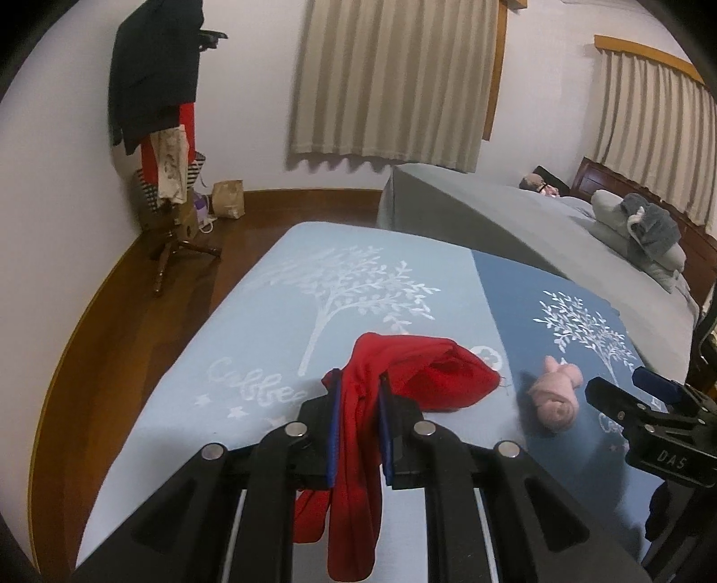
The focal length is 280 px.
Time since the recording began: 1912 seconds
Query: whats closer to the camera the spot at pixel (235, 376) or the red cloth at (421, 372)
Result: the red cloth at (421, 372)
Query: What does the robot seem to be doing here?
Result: Handling or folding a cloth.
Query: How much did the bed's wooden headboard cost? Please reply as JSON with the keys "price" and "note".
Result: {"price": null, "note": "The photo can't show what the headboard cost."}
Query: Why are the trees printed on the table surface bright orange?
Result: They're white, not orange.
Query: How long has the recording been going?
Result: 1912 seconds
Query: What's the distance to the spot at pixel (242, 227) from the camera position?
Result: 1.607 m
